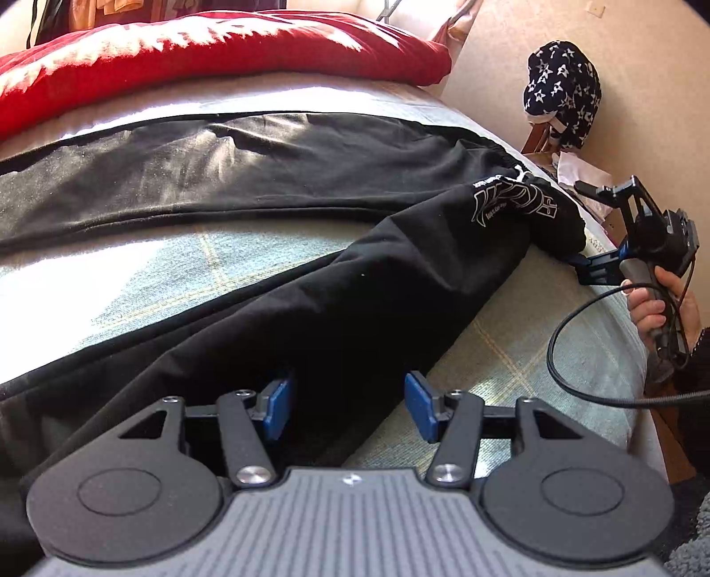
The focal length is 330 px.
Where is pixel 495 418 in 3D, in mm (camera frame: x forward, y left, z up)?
(92, -45, -37)

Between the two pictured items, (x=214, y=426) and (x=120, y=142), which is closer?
(x=214, y=426)

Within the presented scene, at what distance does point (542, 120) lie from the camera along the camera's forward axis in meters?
0.997

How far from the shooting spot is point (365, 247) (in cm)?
19.0

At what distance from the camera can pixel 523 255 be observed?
30.0 cm

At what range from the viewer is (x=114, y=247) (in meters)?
0.190

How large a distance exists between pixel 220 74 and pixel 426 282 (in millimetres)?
547

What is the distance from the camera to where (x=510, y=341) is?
0.234 m

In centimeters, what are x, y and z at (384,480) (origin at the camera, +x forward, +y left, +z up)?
(6.0, -0.7, -3.7)

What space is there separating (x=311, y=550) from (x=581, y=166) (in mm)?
1407

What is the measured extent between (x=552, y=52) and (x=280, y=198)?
1.327 metres

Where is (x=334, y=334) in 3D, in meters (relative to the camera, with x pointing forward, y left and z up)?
(0.159, 0.008, -0.017)

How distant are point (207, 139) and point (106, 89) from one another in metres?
0.270

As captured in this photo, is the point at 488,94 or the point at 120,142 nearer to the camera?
the point at 120,142

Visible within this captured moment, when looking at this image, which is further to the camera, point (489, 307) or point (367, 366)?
point (489, 307)

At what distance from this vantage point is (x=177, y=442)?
2.79 inches

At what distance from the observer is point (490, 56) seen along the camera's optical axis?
1340mm

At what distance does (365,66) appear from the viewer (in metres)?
0.631

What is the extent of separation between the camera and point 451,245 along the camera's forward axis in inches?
9.34

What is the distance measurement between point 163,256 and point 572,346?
1.138ft

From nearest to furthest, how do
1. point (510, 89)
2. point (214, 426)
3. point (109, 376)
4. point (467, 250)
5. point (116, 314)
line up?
point (214, 426) < point (109, 376) < point (116, 314) < point (467, 250) < point (510, 89)

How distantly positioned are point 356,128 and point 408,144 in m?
0.075

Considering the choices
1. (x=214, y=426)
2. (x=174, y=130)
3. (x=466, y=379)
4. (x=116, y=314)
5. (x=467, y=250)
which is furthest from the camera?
(x=174, y=130)
